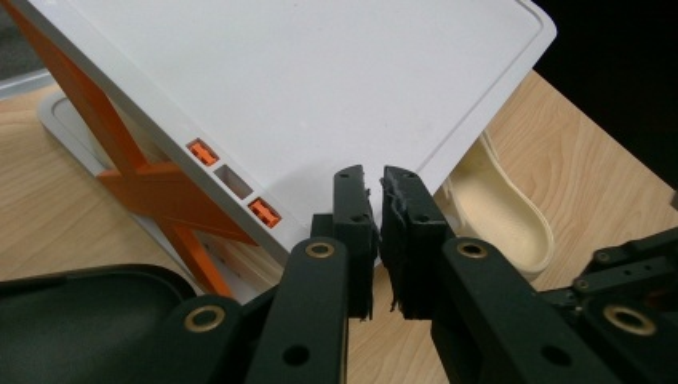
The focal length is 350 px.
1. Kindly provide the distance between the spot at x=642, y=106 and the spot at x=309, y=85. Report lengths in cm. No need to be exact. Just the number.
76
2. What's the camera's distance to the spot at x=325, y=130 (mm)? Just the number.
125
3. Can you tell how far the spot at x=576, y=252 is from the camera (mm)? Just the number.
374
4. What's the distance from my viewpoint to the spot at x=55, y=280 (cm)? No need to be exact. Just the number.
20
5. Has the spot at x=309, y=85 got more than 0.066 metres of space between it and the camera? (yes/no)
Yes
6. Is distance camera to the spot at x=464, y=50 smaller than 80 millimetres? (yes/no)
No
